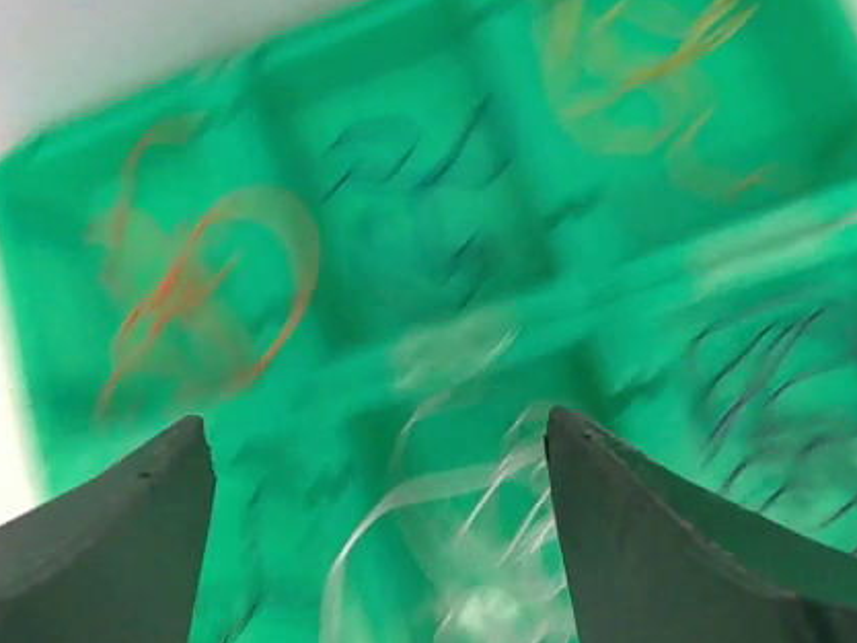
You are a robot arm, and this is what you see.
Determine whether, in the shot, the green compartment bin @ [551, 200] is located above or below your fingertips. above
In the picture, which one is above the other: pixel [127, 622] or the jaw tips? the jaw tips
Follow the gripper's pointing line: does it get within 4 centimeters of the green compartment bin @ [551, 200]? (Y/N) N
